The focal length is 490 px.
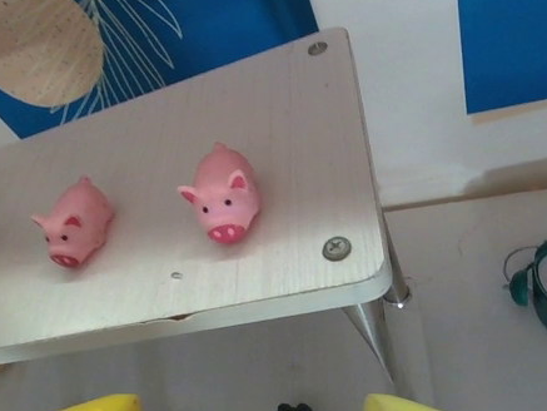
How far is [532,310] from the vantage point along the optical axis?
1.679 feet

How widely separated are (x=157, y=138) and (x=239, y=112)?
0.190 feet

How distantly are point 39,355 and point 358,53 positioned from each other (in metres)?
0.401

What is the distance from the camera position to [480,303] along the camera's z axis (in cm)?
53.5

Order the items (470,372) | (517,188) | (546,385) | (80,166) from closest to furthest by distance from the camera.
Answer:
(80,166) → (546,385) → (470,372) → (517,188)

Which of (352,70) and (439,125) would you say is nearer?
(352,70)

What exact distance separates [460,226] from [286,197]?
429 millimetres

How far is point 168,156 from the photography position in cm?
30.1

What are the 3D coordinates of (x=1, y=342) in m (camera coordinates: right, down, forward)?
(-0.143, 0.072, 0.245)

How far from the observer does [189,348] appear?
547 mm

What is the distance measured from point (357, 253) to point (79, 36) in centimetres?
44.1

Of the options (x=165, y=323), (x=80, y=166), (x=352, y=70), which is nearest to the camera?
(x=165, y=323)

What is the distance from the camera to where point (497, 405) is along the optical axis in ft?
1.519

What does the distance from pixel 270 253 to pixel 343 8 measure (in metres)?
0.329

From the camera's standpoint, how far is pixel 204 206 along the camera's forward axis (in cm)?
22.3

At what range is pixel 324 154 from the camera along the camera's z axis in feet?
0.820

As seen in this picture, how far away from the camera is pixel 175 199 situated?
0.884 ft

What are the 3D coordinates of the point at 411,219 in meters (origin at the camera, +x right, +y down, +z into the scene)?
(0.175, 0.019, 0.639)

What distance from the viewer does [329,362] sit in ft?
1.572

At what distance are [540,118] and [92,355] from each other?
0.580 metres

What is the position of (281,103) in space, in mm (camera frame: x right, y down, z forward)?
(4, -59, 293)

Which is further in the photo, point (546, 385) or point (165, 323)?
point (546, 385)

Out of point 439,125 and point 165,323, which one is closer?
point 165,323
